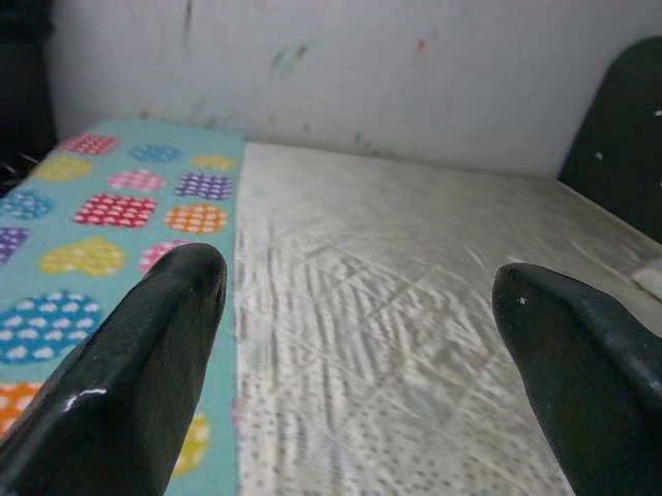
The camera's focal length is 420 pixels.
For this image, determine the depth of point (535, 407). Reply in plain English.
Point (535, 407) has a depth from the camera of 83 mm.
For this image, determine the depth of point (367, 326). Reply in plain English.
Point (367, 326) has a depth from the camera of 670 mm.
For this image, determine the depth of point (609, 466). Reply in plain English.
Point (609, 466) has a depth from the camera of 64 mm.
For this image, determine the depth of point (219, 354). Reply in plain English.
Point (219, 354) has a depth from the camera of 557 mm.
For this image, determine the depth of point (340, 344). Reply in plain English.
Point (340, 344) has a depth from the camera of 620 mm.
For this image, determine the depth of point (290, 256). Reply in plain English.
Point (290, 256) has a depth from the camera of 806 mm.
